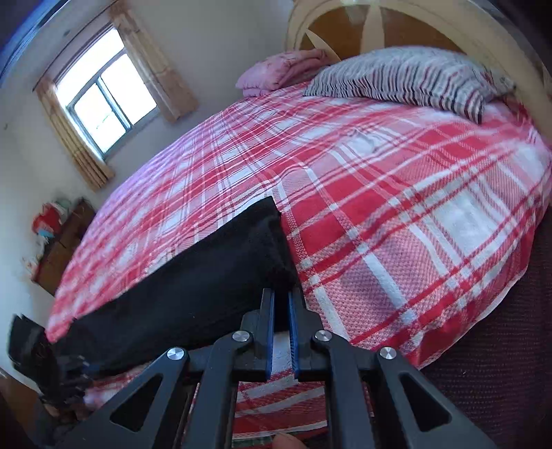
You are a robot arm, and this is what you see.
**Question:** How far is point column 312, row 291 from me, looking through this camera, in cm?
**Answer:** 13.4 cm from the camera.

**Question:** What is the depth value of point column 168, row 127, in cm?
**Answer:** Looks like 188.4 cm.

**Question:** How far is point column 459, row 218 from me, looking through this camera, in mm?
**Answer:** It's roughly 105 mm from the lens.

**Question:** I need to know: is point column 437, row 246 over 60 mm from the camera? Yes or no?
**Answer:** yes

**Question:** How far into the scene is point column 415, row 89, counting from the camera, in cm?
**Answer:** 26.1 cm.

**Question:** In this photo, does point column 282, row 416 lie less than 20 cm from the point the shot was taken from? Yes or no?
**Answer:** yes

